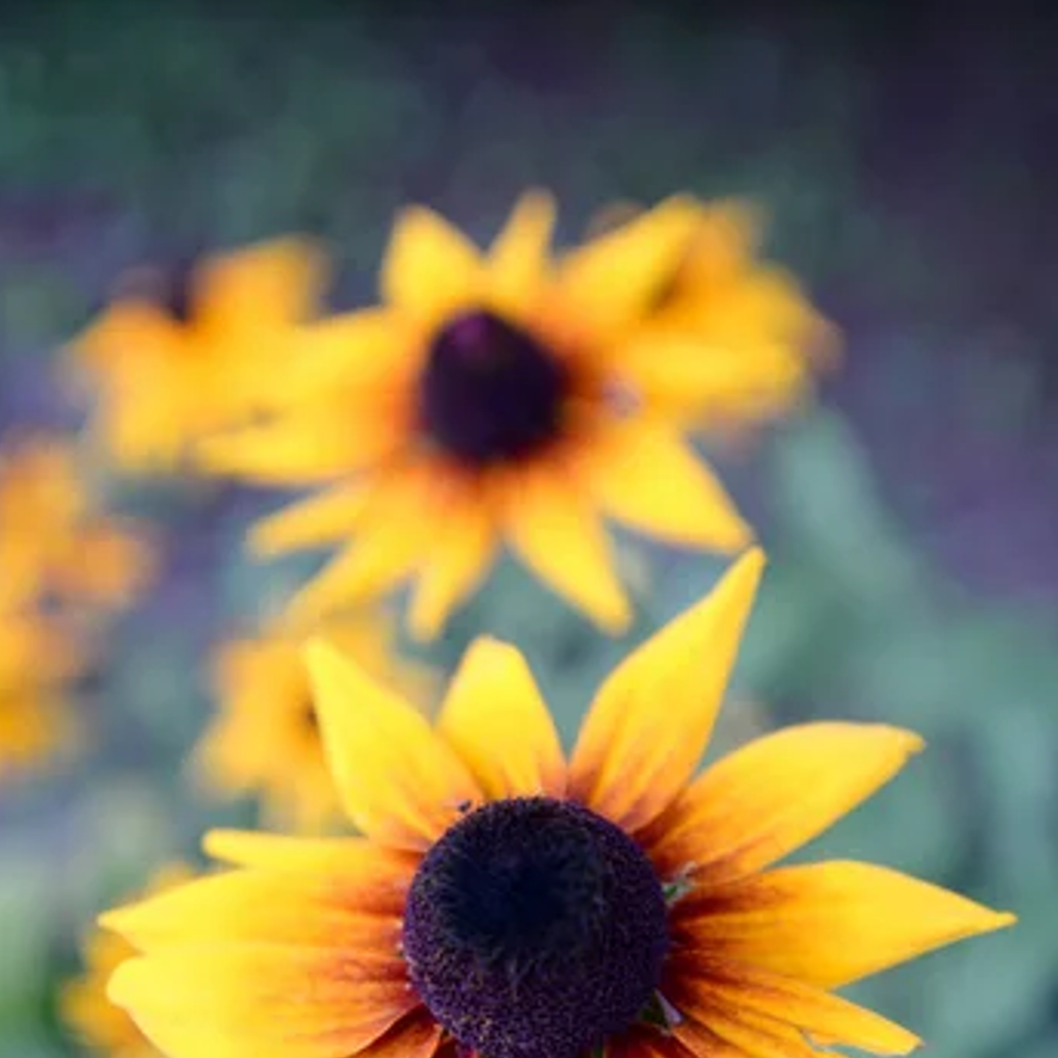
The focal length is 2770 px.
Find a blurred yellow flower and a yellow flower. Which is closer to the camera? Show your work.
Blurred yellow flower: at (487, 419), depth: about 31.6 cm
Yellow flower: at (545, 1004), depth: about 21.5 cm
Comparison: 21.5 < 31.6
Closer to the camera: yellow flower
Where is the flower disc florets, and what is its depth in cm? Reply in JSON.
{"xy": [536, 930], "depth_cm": 21.0}
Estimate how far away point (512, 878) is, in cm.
21.1
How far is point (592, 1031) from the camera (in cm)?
21.9
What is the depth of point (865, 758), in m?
0.22
